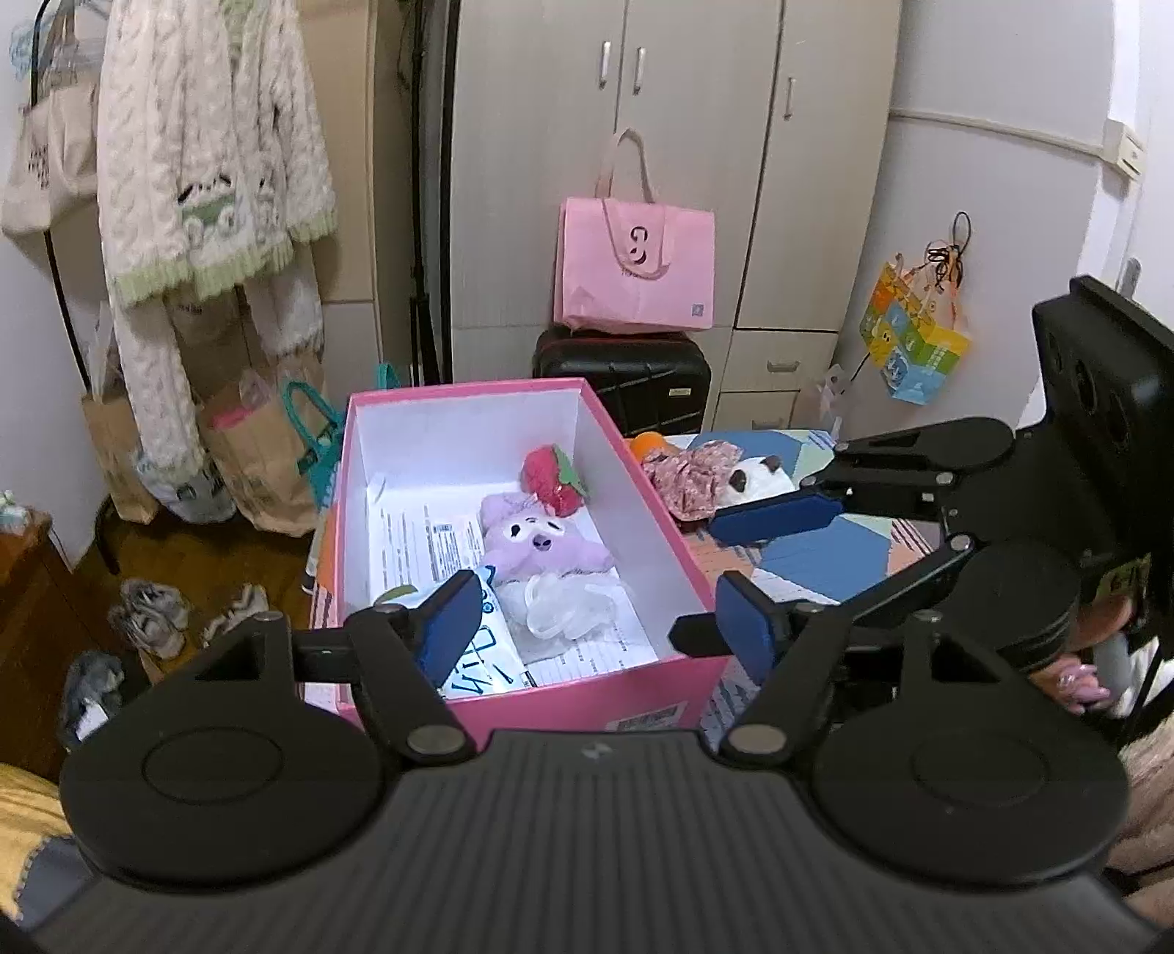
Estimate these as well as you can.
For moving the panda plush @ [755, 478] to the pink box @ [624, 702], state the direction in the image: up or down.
Down.

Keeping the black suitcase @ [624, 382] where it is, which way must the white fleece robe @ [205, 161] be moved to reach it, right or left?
Right.

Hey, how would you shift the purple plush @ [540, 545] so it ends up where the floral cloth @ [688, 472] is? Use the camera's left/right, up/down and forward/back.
Right: 4.8 in, up: 2.0 in, forward: 2.7 in.

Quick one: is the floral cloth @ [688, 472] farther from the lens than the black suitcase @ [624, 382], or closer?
Closer.

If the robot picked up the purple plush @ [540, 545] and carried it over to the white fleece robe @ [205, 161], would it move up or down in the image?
Up.

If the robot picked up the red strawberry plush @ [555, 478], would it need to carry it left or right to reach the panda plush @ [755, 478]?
Right.

